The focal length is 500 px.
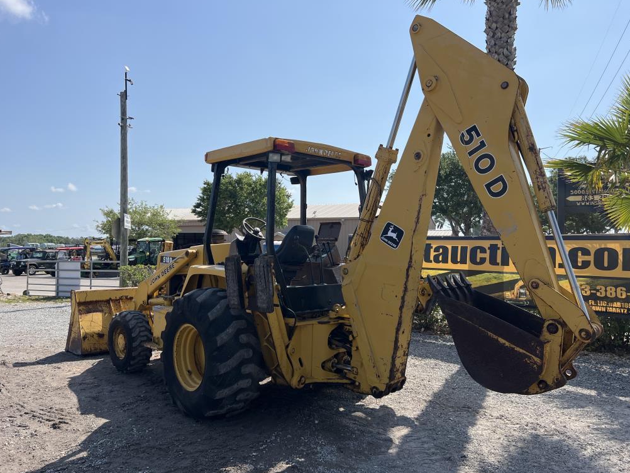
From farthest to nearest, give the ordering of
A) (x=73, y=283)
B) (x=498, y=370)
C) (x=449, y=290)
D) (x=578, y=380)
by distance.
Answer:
(x=73, y=283) > (x=578, y=380) > (x=449, y=290) > (x=498, y=370)

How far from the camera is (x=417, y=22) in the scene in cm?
392

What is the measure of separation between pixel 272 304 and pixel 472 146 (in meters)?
2.07

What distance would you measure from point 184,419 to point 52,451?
3.70 ft

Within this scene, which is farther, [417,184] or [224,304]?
[224,304]

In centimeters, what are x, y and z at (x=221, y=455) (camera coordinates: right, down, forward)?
(-74, 174, 395)

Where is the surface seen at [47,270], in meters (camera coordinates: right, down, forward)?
(-9.01, 1.15, 16.74)

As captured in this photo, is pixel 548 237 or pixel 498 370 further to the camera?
pixel 548 237

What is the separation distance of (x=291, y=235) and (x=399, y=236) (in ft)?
4.38

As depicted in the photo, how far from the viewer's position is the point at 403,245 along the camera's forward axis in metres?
3.85

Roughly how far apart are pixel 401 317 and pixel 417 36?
7.28ft

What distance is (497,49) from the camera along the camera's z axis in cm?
1007

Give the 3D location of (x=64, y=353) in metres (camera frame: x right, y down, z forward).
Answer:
(-3.85, 1.79, 7.64)

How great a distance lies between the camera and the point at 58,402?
17.3 ft

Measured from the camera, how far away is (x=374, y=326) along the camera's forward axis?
3994mm

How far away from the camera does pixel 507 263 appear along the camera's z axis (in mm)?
9171

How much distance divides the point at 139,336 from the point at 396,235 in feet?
12.9

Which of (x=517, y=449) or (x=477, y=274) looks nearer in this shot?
(x=517, y=449)

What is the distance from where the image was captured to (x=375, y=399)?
542cm

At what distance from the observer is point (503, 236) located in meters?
3.40

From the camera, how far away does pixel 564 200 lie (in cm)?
1343

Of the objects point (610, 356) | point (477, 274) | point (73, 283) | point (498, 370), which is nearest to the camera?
point (498, 370)

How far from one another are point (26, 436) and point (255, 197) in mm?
26009
